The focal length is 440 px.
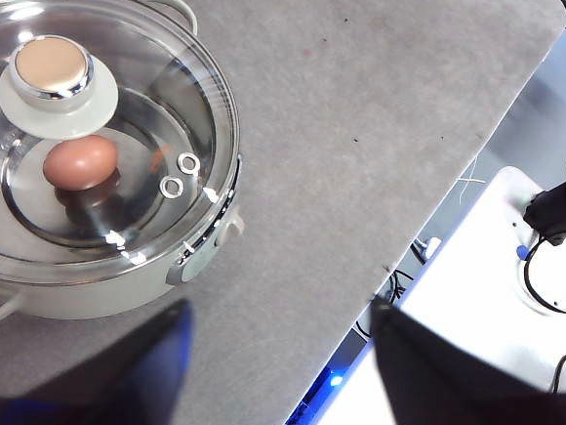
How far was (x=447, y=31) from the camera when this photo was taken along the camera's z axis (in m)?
0.655

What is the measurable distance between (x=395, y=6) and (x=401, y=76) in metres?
0.125

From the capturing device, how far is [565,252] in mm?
547

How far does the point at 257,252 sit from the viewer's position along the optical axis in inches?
18.10

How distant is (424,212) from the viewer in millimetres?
525

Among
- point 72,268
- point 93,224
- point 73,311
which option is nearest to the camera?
point 72,268

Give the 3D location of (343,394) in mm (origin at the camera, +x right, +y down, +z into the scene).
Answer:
(57, 173, 420)

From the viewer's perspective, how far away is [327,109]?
1.805 ft

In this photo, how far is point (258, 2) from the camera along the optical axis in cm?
58.7

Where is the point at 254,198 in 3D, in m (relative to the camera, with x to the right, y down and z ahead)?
(-0.031, -0.015, 0.481)

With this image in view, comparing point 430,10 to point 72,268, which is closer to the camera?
point 72,268

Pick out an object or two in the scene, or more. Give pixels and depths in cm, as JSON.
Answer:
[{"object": "pot", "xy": [107, 280], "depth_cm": 28.6}, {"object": "reddish-brown egg", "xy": [80, 162], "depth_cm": 35.0}]

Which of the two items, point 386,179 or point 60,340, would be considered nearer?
point 60,340

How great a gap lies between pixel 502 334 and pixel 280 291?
25.3cm

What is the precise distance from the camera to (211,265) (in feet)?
1.454

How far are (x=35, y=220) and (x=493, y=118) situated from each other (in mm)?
564

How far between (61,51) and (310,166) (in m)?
0.299

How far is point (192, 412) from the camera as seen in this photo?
39.0cm
